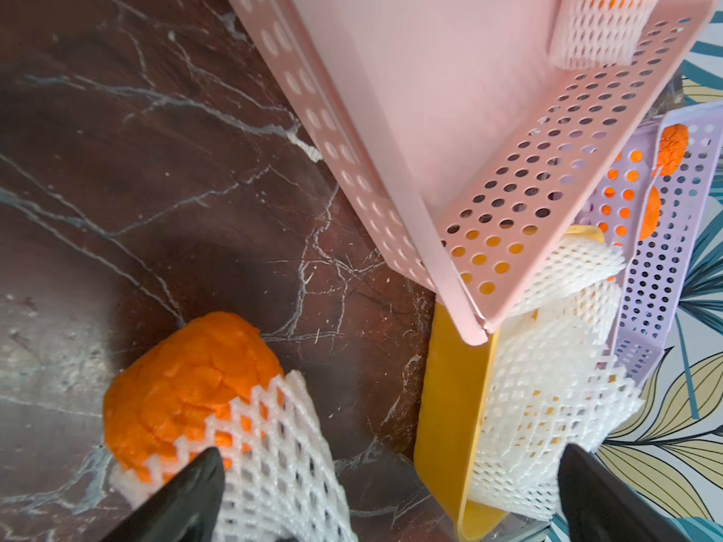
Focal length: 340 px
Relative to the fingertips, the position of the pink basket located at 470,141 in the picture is higher.
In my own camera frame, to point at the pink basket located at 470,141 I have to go up.
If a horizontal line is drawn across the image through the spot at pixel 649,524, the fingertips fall above it.
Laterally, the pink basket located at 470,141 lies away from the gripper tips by 6 cm right.
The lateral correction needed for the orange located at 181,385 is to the left.
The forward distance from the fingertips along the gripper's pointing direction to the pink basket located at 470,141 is 19 cm.
